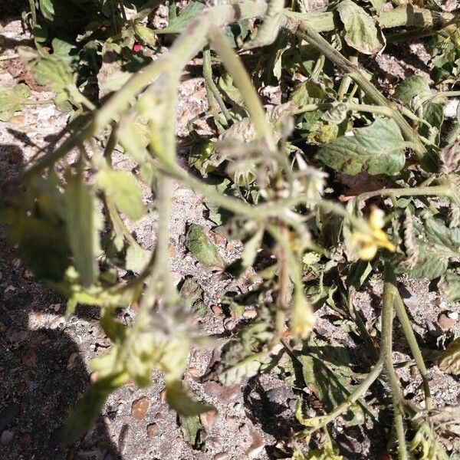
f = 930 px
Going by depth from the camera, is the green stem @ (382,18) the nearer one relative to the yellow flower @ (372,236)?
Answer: No.
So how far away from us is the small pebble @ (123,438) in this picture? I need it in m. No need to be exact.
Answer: 0.54m.
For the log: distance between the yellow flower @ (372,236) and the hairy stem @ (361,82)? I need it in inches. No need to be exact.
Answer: 7in.
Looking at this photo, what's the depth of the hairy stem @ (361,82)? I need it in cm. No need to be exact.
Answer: 54cm.
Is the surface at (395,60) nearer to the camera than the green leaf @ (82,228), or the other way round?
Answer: The green leaf @ (82,228).
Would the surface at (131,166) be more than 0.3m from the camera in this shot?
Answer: Yes.
